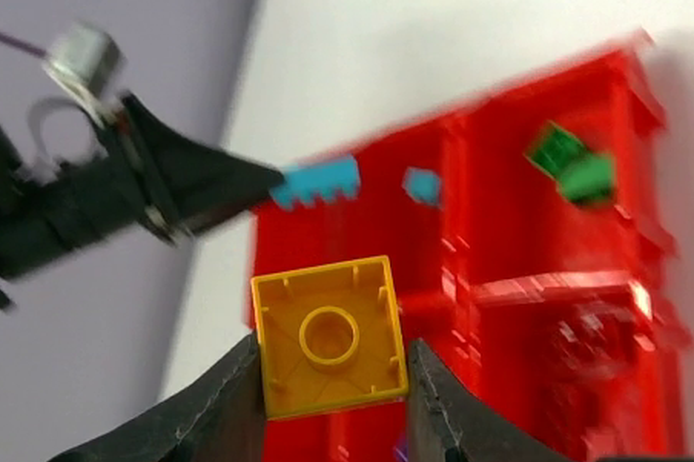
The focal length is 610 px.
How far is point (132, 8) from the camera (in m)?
0.73
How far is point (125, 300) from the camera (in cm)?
80.9
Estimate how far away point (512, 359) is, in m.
0.41
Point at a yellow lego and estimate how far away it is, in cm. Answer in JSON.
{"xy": [324, 318], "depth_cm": 13.8}
